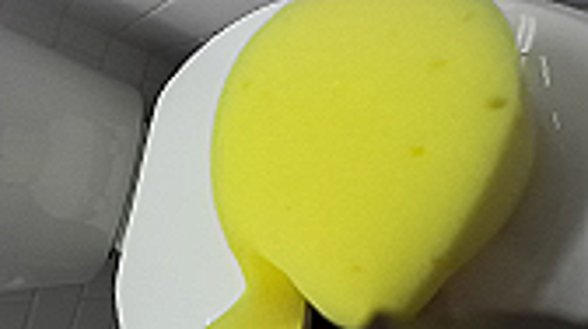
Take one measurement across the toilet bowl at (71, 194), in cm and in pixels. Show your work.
True span ≈ 33.7 cm
Endpoints: (71, 61), (71, 281)
Apparent span = 281 − 61 = 220 px
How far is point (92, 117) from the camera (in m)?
0.441
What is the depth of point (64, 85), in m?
0.425
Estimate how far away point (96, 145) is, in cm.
44.3
